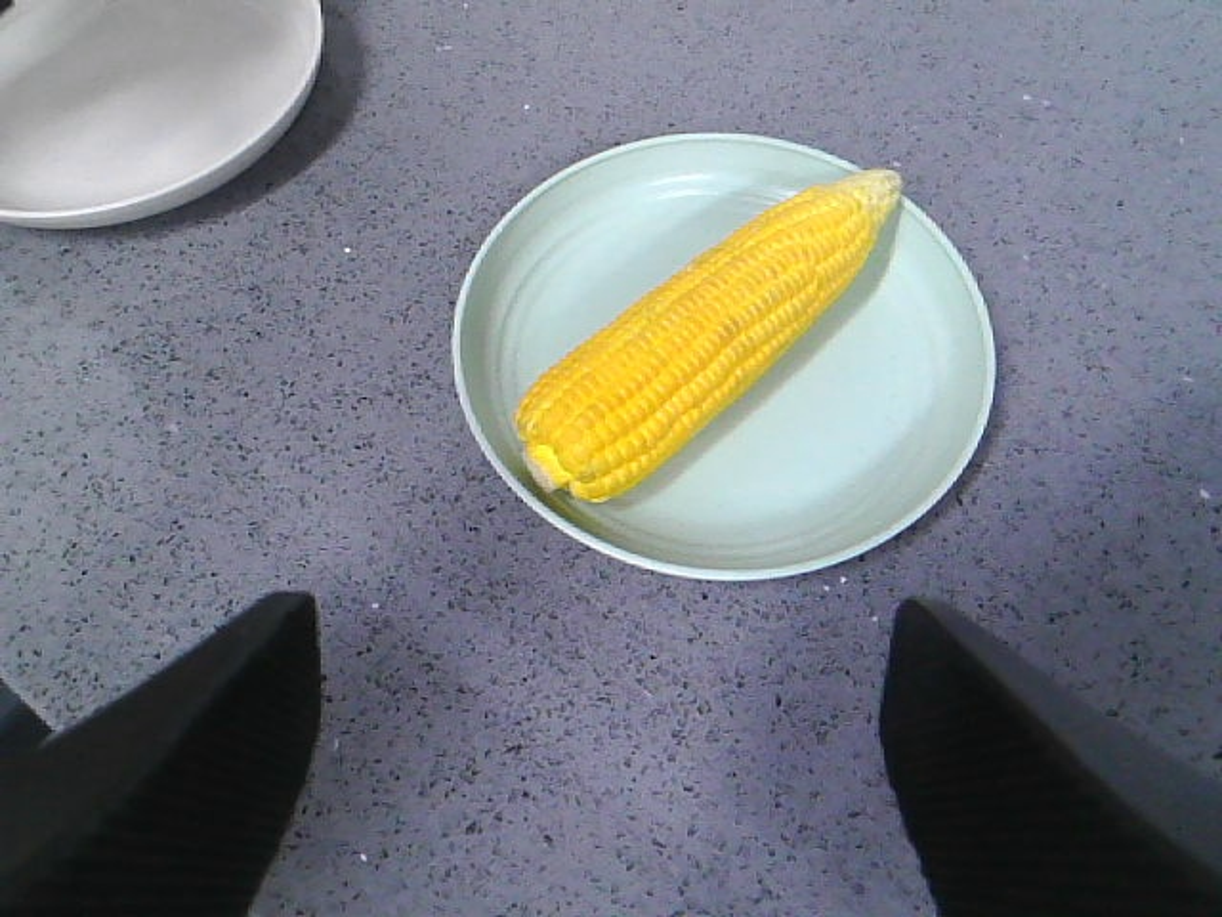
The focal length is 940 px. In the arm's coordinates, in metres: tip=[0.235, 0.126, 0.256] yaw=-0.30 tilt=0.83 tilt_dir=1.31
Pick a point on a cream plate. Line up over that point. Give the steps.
Cream plate: pixel (138, 104)
Going straight down, the gripper lands at: (621, 791)
Gap right in the picture ≈ -0.207 m
Gap up in the picture ≈ 0.277 m
Picture right, in the arm's axes = (cos(yaw), sin(yaw)) = (cos(-0.30), sin(-0.30)) = (0.955, -0.296)
Picture up, in the arm's axes = (-sin(yaw), cos(yaw)) = (0.296, 0.955)
Move = gap right × picture right + gap up × picture up = -0.207 × (0.955, -0.296) + 0.277 × (0.296, 0.955) = (-0.116, 0.326) m
Goal = tip + move = (0.235, 0.126) + (-0.116, 0.326) = (0.119, 0.452) m
Length of the move = √((-0.116)² + 0.326²) = 0.346 m
Lined up to begin with (within 0.02 m)? 0.346 ≥ 0.02, so no
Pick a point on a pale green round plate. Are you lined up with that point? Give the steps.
Pale green round plate: pixel (863, 425)
Going straight down, the gripper lands at: (621, 791)
Gap right in the picture ≈ 0.082 m
Gap up in the picture ≈ 0.117 m
Picture right, in the arm's axes = (cos(yaw), sin(yaw)) = (cos(-0.30), sin(-0.30)) = (0.955, -0.296)
Picture up, in the arm's axes = (-sin(yaw), cos(yaw)) = (0.296, 0.955)
Move = gap right × picture right + gap up × picture up = 0.082 × (0.955, -0.296) + 0.117 × (0.296, 0.955) = (0.113, 0.087) m
Goal = tip + move = (0.235, 0.126) + (0.113, 0.087) = (0.348, 0.213) m
Length of the move = √(0.113² + 0.087²) = 0.143 m
Lined up (within 0.02 m)? 0.143 ≥ 0.02, so no
